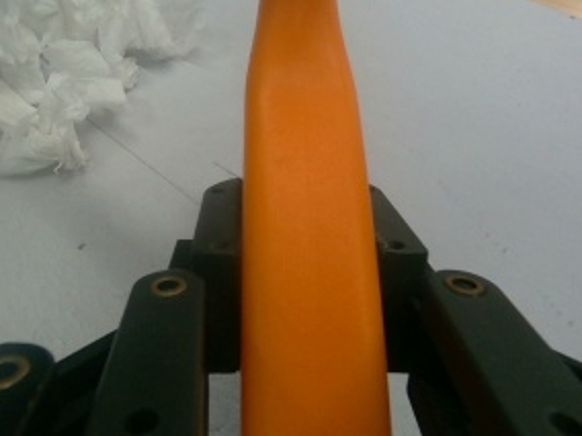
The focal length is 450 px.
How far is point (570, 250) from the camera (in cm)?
19.1
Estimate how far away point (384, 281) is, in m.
0.079
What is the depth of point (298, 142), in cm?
8.5
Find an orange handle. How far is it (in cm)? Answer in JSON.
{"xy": [314, 391], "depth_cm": 6.5}
